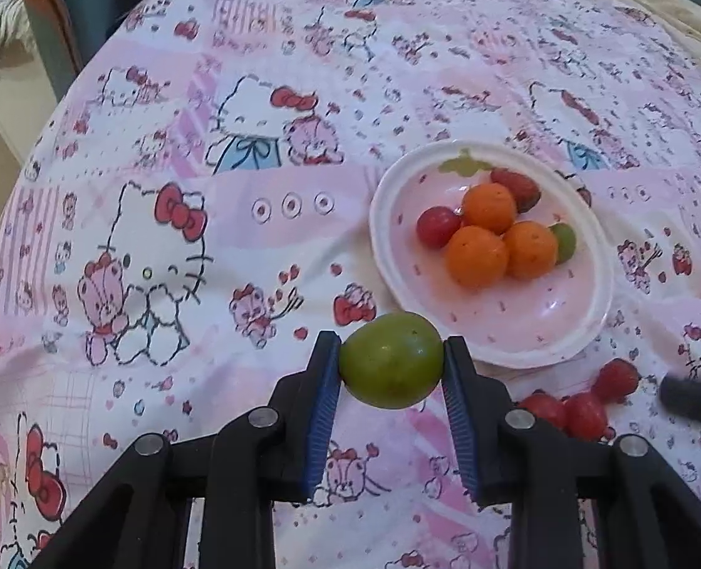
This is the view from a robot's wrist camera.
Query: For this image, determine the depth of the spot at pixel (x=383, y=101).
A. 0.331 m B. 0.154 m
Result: A
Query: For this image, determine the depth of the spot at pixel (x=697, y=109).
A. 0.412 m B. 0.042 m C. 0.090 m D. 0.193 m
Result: A
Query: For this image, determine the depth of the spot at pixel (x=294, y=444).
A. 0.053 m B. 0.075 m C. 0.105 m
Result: B
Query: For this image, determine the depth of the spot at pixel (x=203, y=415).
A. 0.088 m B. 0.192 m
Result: B
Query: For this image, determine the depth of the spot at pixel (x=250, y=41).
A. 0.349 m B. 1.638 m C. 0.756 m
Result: A
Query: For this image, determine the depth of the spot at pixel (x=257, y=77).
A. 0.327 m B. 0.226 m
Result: A
